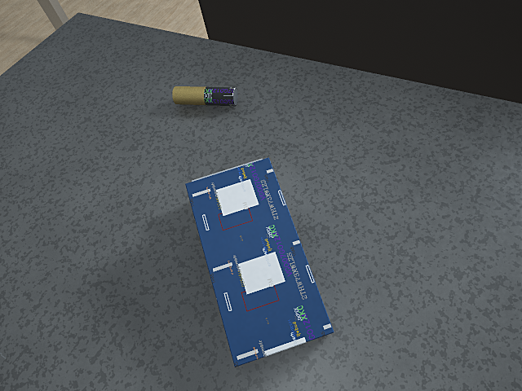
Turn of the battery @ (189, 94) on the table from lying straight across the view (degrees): 10
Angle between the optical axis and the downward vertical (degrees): 35
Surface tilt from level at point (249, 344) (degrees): 14
